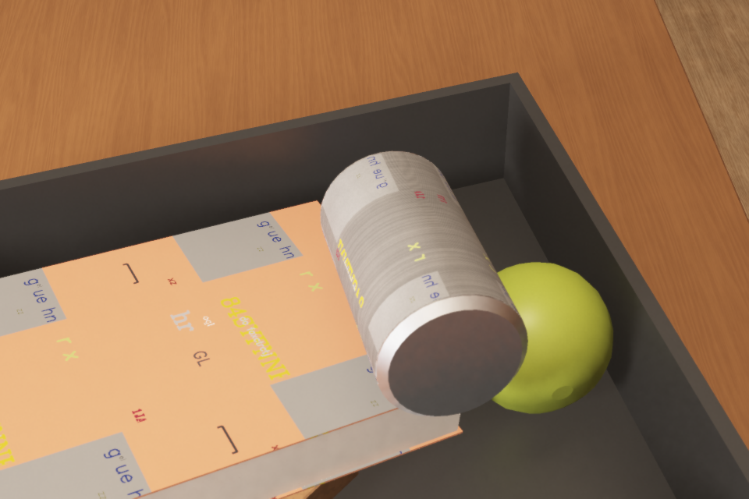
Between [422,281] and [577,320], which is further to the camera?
[577,320]

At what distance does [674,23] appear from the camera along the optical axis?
2.21 meters

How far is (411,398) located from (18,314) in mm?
190

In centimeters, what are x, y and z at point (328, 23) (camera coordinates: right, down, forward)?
(-3.3, -15.9, 78.7)

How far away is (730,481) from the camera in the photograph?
0.46m

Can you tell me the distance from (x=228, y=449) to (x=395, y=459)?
105 mm

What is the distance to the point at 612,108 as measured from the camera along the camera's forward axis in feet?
2.34

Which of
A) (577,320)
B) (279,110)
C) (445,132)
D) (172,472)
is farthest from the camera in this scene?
(279,110)

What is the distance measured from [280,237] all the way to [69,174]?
11.3cm

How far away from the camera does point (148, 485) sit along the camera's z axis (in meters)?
0.44

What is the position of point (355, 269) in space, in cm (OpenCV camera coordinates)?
(-0.8, 0.9, 49.1)

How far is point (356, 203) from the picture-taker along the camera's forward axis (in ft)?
1.68

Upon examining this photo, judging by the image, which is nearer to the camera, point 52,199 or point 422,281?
point 422,281

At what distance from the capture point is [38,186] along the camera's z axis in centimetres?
57.6

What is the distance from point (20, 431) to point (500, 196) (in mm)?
314

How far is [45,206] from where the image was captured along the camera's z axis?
587mm

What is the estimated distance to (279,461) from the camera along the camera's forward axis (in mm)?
471
